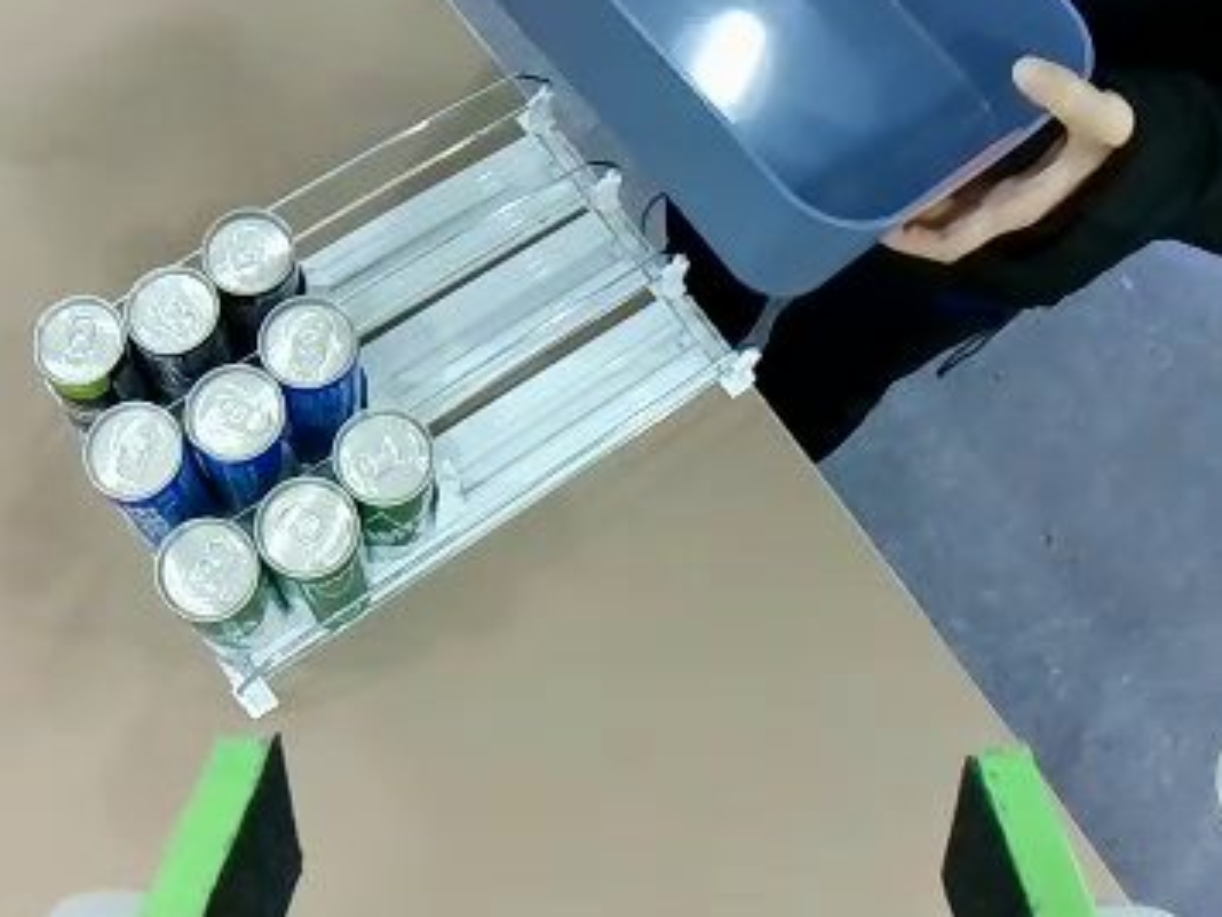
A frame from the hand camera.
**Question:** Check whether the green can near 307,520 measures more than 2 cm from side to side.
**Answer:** yes

